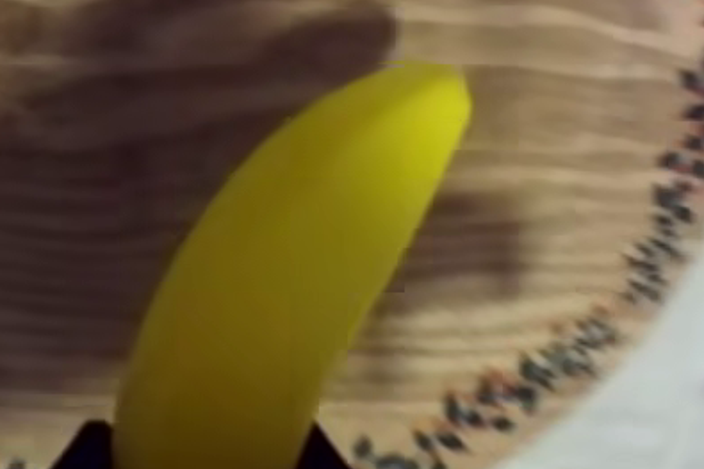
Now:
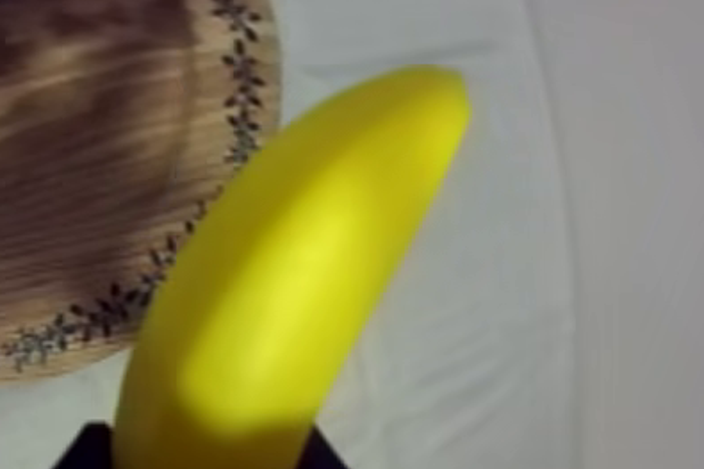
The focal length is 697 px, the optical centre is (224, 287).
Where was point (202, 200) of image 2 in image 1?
[562, 324]
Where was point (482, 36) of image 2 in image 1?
out of view
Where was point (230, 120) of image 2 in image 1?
[657, 193]
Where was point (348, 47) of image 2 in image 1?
out of view
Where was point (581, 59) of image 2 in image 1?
out of view
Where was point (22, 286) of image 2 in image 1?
hidden
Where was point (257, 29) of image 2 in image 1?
out of view
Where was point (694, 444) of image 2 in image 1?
out of view
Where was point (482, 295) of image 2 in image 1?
out of view
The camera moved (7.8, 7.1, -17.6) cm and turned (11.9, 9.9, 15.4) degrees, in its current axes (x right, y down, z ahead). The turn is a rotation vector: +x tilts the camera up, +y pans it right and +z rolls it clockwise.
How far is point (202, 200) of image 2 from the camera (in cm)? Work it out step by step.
Same point in image 1: (562, 324)
Lens distortion: too large to triangulate
Depth ≈ 35.9 cm
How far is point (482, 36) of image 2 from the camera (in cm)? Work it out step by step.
Same point in image 1: out of view, so can't triangulate
Depth ≈ 41.5 cm
